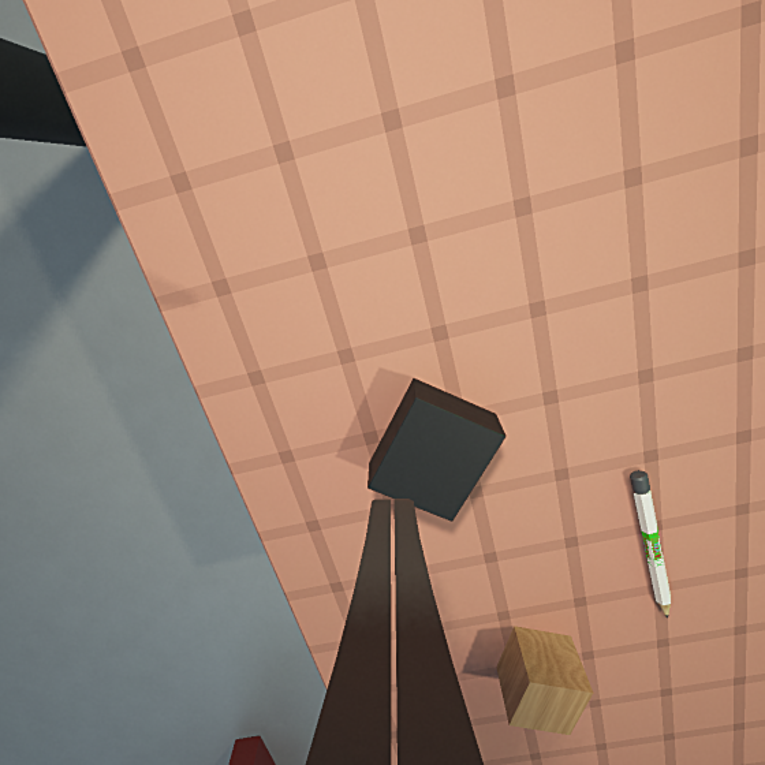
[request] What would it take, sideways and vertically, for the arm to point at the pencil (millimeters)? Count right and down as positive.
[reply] [+136, +94]
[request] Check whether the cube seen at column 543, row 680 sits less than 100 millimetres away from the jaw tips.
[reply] no
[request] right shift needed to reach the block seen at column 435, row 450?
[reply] yes
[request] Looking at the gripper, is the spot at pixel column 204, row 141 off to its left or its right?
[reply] left
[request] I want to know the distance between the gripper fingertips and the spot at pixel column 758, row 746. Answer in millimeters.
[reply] 384
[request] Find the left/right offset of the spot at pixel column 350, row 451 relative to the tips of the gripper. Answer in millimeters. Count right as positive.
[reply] -20
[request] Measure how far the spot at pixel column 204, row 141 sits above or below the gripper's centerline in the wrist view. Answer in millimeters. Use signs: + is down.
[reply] -93
